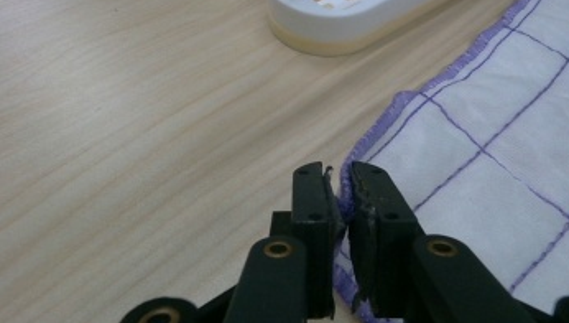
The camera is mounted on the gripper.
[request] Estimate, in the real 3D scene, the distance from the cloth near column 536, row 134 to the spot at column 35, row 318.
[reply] Around 0.217m.
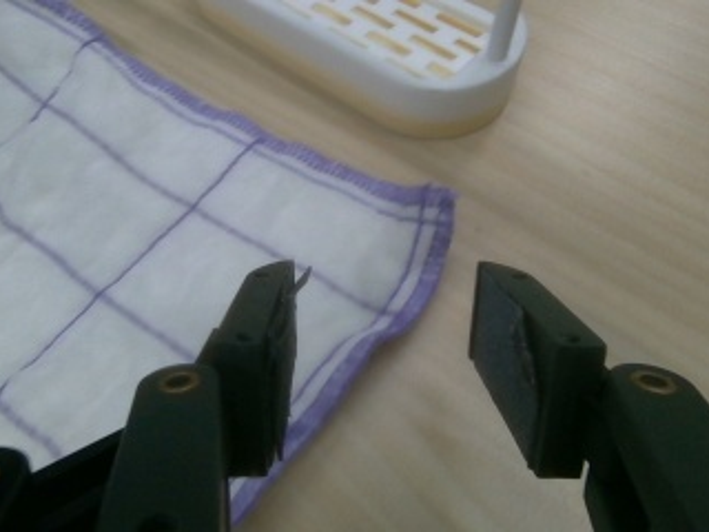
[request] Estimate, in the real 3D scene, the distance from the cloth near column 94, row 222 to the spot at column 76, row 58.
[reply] Around 0.098m.
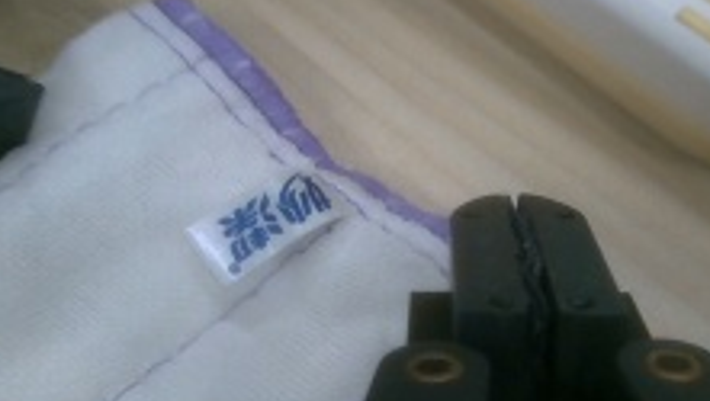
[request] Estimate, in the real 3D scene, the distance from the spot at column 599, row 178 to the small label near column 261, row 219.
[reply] Around 0.069m.
